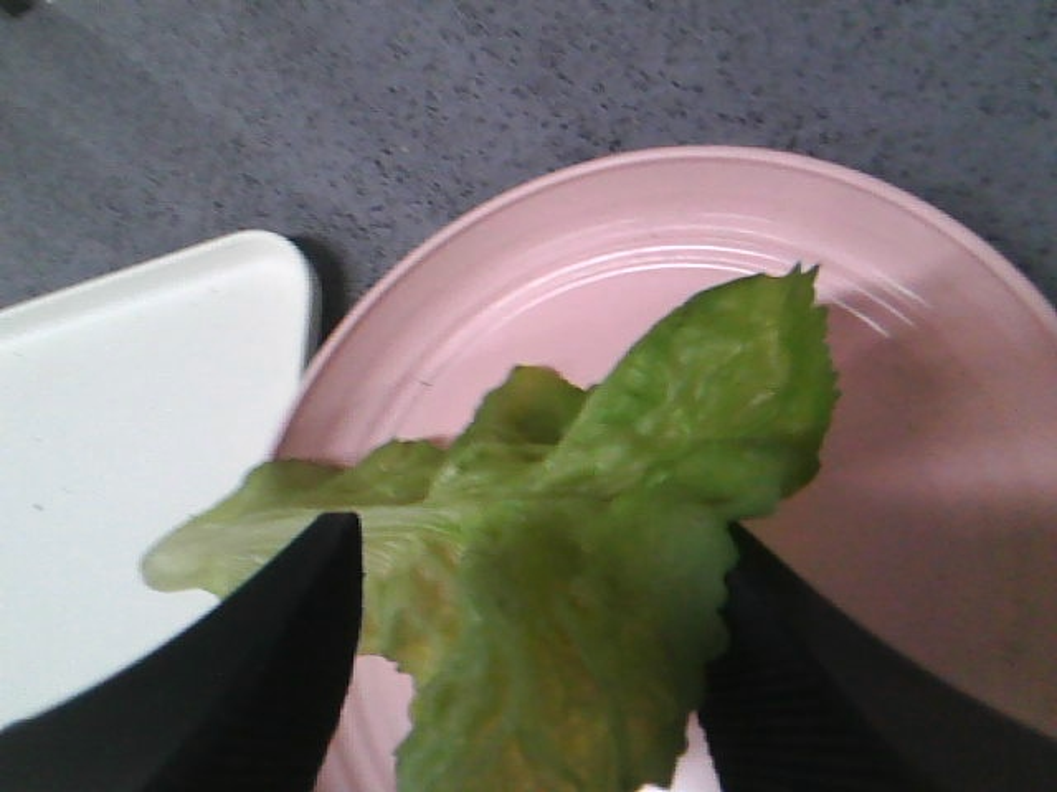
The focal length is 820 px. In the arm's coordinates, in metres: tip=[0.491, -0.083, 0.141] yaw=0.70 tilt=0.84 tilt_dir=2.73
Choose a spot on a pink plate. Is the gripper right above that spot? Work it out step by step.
Pink plate: pixel (922, 527)
Going straight down, the gripper lands at: (526, 577)
Error right in the image ~ 0.055 m
Error up in the image ~ 0.017 m
Image right, in the arm's axes = (cos(yaw), sin(yaw)) = (cos(0.70), sin(0.70)) = (0.765, 0.644)
Image up, in the arm's axes = (-sin(yaw), cos(yaw)) = (-0.644, 0.765)
Move = error right * image right + error up * image up = 0.055 * (0.765, 0.644) + 0.017 * (-0.644, 0.765) = (0.031, 0.048) m
Goal = tip + move = (0.491, -0.083) + (0.031, 0.048) = (0.522, -0.035) m
Distance to move = sqrt(0.031**2 + 0.048**2) = 0.057 m
Lined up (within 0.02 m)? 0.057 >= 0.02, so no
